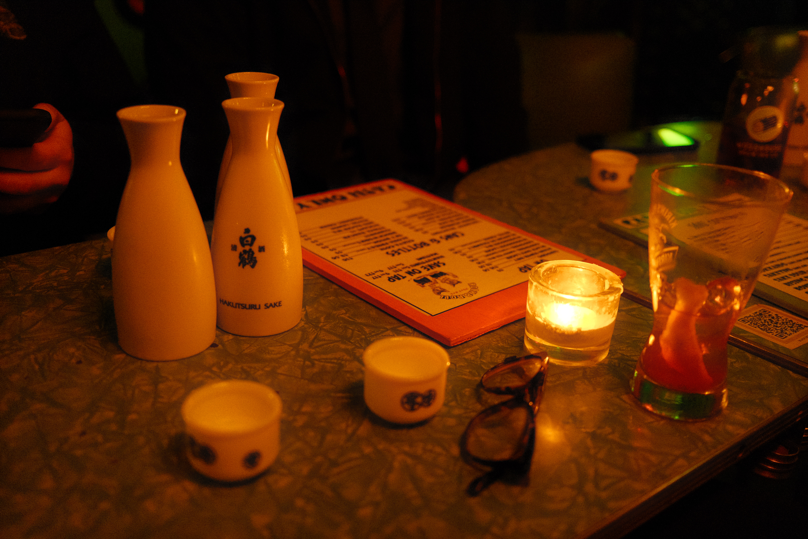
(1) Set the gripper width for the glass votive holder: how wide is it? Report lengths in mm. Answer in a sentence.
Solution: I'd put it at 64 mm.
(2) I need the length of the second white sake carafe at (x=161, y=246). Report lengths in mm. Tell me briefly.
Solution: 143 mm or so.
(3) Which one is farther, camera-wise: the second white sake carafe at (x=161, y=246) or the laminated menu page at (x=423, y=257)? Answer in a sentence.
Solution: The laminated menu page is the more distant one.
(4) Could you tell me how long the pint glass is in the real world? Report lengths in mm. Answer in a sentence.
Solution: It measures roughly 144 mm.
